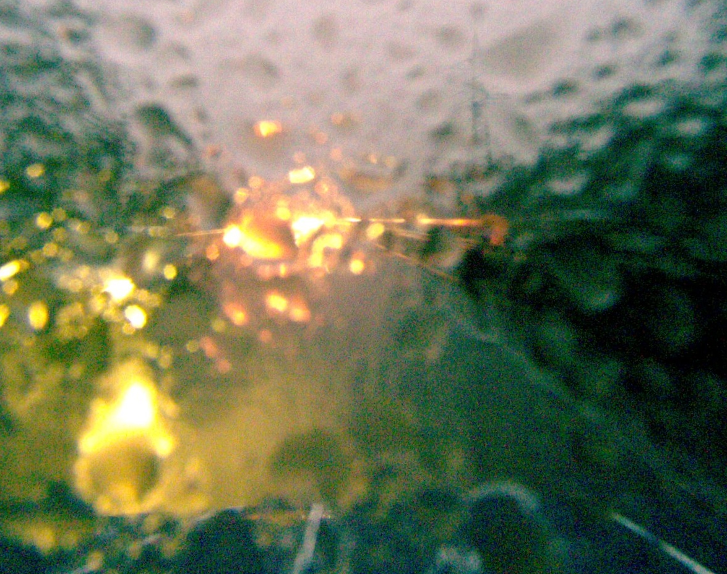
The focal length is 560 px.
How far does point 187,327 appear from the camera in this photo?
879 cm

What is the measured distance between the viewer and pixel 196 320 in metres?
9.40

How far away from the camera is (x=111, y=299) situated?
7.87m

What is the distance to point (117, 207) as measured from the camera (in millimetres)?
67931

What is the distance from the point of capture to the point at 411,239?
22924mm

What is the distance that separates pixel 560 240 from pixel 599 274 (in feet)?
6.20

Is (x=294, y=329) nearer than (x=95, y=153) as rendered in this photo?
Yes

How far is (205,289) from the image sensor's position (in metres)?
12.9

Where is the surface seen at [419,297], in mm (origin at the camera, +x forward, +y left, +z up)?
(11347, -1034, -161)

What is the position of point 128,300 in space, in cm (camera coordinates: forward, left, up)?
(797, 345, -18)

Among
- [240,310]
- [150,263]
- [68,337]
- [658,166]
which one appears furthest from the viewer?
[658,166]

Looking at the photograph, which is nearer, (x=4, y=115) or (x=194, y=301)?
(x=194, y=301)

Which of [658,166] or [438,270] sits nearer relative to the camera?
[438,270]

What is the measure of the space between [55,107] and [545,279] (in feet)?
155

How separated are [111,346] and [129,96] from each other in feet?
123

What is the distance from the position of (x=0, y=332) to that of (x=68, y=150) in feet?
113

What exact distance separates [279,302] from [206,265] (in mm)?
7719

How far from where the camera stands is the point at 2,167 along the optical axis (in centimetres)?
3793

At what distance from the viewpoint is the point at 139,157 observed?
242 ft

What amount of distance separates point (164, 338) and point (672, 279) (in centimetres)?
671

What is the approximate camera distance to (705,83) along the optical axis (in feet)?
130

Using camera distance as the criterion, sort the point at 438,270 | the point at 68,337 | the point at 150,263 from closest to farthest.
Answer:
the point at 68,337 → the point at 150,263 → the point at 438,270

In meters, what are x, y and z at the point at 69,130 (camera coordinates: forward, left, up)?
(42.55, 23.96, 12.59)
